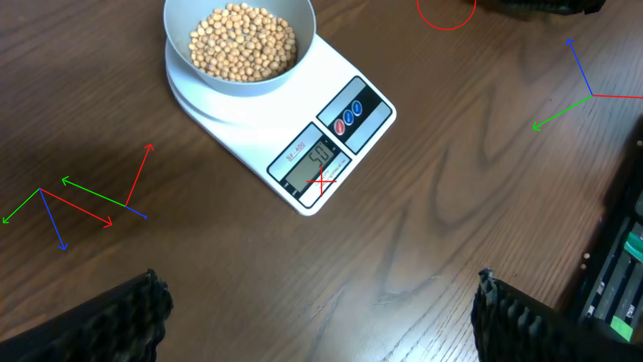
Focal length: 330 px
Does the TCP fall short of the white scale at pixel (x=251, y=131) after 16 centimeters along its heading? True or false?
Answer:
true
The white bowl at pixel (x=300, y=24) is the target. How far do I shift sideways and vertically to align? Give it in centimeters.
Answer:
You'd go 2.2 centimeters to the left and 7.0 centimeters up.
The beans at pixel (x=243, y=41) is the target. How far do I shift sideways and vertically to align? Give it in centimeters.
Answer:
About 7.3 centimeters to the left and 5.7 centimeters up.
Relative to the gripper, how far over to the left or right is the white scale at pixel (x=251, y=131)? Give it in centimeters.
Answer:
Something like 6.7 centimeters to the left.
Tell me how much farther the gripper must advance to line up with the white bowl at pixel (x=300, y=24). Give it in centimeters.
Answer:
25.7 centimeters along the approach axis.
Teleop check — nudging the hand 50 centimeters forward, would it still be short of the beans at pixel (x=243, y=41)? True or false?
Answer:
false
